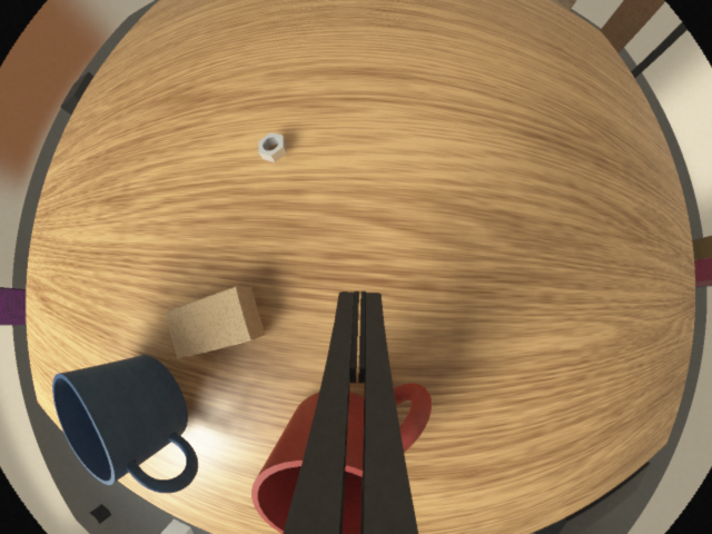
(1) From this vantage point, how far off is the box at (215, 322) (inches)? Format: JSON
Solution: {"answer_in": 5.4}
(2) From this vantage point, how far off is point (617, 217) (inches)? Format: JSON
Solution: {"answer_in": 6.5}
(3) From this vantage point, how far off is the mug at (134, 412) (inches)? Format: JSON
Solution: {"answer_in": 3.9}
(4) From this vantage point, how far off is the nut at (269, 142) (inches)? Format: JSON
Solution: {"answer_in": 6.8}
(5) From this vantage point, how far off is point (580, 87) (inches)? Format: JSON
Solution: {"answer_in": 7.4}
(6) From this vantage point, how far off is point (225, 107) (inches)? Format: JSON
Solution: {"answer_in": 7.2}
